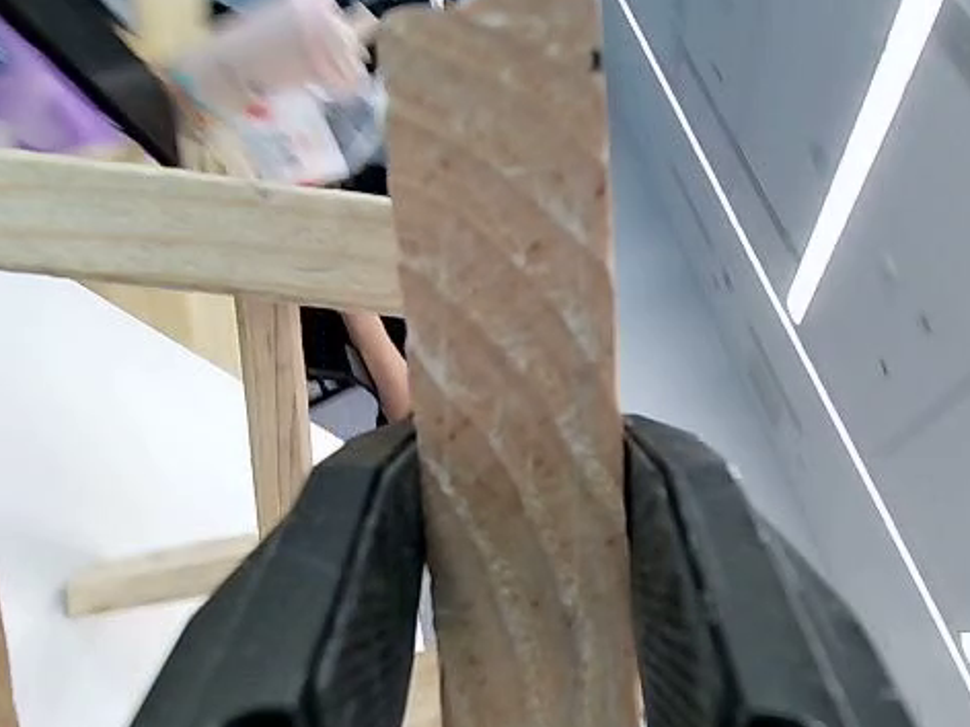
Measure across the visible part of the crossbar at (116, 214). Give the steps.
Real size ~ 2.0 cm
Opposite edges: (110, 280), (122, 166)
Apparent size = sqrt((122 - 110)**2 + (280 - 166)**2) = 115 px
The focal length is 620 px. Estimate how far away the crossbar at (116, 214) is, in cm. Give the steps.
Depth = focal length * real size / apparent size = 620 * 2.0 / 115 = 10.8 cm
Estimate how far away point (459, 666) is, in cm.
8.5
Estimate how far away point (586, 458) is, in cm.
7.9
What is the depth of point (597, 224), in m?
0.079
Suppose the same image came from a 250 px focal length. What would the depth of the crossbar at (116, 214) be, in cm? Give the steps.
Depth = focal length * real size / apparent size = 250 * 2.0 / 115 = 4.3 cm
